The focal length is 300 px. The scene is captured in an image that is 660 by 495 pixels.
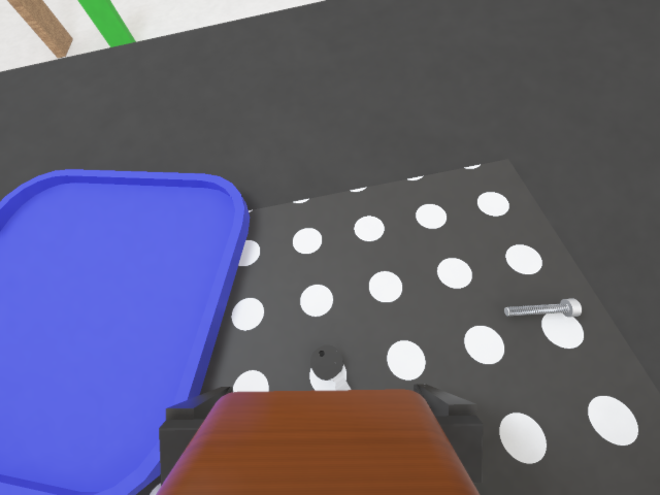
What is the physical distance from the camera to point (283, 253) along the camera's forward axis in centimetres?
23.8

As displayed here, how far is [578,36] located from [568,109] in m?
0.131

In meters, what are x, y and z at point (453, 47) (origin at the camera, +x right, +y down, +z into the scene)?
(0.146, -0.236, 0.351)

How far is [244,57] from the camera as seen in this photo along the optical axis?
0.386 metres

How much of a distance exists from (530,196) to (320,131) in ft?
0.656

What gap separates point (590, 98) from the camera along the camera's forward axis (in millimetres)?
289

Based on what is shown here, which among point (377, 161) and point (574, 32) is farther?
point (574, 32)

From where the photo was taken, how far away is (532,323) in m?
0.194

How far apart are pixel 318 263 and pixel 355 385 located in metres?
0.090

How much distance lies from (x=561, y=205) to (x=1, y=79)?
705 mm

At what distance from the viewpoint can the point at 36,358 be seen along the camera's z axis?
21.3 cm

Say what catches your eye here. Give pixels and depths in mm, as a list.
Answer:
- key [329,366]: 191 mm
- bolt [548,308]: 190 mm
- tray [107,320]: 222 mm

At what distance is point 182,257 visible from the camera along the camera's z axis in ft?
0.794

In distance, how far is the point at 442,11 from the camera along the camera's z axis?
1.282 ft

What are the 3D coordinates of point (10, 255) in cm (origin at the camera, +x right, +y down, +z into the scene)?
(-28.1, 0.7, 26.1)

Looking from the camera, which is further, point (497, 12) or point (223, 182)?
point (497, 12)

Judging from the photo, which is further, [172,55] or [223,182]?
[172,55]

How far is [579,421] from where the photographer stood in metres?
0.167
